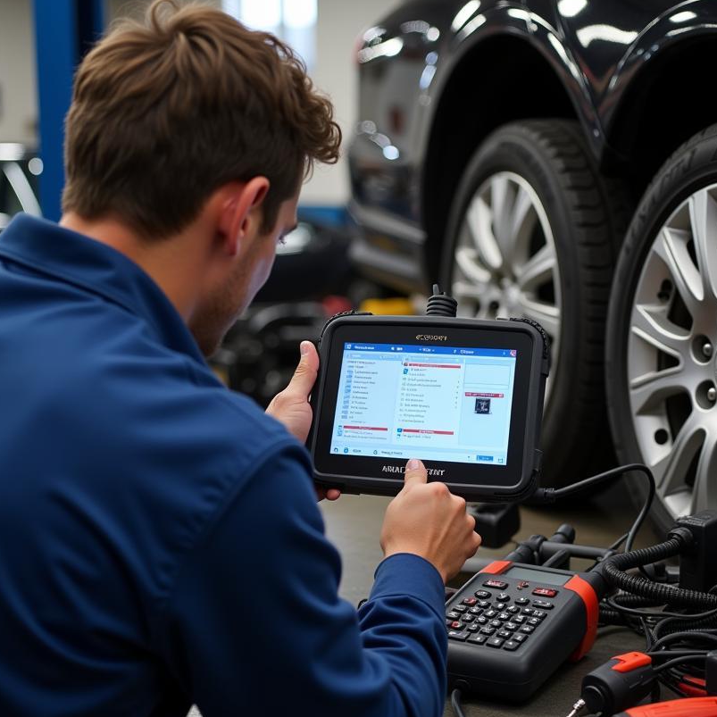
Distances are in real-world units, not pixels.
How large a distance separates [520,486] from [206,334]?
50cm

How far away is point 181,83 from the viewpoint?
1.01 m

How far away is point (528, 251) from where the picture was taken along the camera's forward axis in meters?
2.36

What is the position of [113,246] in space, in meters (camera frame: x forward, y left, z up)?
(1.01, 0.23, 0.10)

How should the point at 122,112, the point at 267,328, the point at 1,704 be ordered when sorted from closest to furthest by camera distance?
the point at 1,704 → the point at 122,112 → the point at 267,328

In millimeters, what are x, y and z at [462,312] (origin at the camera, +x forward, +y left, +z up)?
(2588, -245, 110)

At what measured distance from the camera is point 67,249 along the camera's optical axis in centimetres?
97

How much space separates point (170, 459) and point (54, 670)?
191 millimetres

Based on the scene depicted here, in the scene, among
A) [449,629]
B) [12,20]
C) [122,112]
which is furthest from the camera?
[12,20]

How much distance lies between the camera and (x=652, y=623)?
1.47 m

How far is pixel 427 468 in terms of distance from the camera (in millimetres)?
1480

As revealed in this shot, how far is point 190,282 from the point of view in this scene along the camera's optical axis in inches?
41.2

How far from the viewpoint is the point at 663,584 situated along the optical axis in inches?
58.0

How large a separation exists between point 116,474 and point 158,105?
1.19ft

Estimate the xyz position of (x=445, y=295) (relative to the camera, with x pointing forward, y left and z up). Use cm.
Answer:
(165, -13, 9)

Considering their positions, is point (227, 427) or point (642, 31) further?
point (642, 31)

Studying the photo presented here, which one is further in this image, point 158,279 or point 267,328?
point 267,328

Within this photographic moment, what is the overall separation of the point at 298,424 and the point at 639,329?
70cm

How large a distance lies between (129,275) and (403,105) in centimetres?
205

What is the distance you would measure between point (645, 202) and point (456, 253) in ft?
2.35

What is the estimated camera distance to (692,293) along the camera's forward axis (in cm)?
177

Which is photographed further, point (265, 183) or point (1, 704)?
point (265, 183)

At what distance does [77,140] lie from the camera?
1.05m
